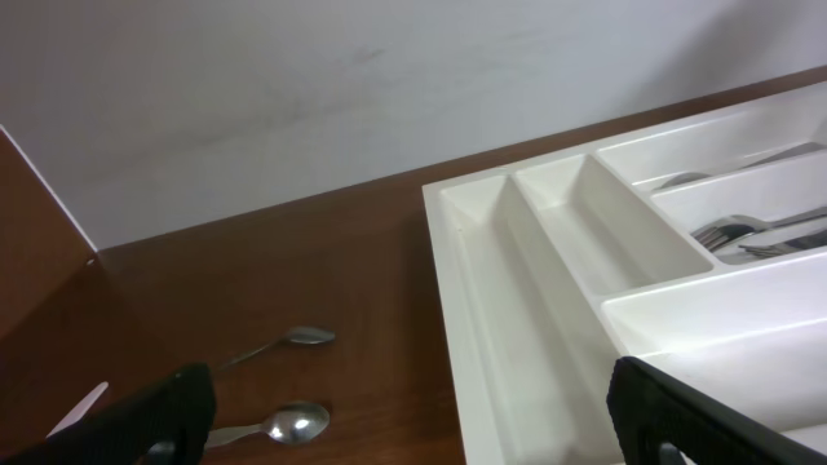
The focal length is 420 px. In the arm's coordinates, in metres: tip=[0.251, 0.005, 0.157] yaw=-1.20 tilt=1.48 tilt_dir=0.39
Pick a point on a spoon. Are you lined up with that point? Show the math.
Spoon: pixel (297, 424)
Going straight down, the gripper lands: below the image
Gap right in the image ~ -0.120 m
Gap up in the image ~ 0.111 m
Image right, in the arm's axes = (cos(yaw), sin(yaw)) = (cos(-1.20), sin(-1.20)) = (0.362, -0.932)
Image up, in the arm's axes = (-sin(yaw), cos(yaw)) = (0.932, 0.362)
Move = gap right * image right + gap up * image up = -0.120 * (0.362, -0.932) + 0.111 * (0.932, 0.362) = (0.060, 0.152) m
New position = tip + move = (0.251, 0.005) + (0.060, 0.152) = (0.311, 0.157) m
Length of the move = sqrt(0.060**2 + 0.152**2) = 0.163 m
Lined up (within 0.02 m)? 0.163 >= 0.02, so no
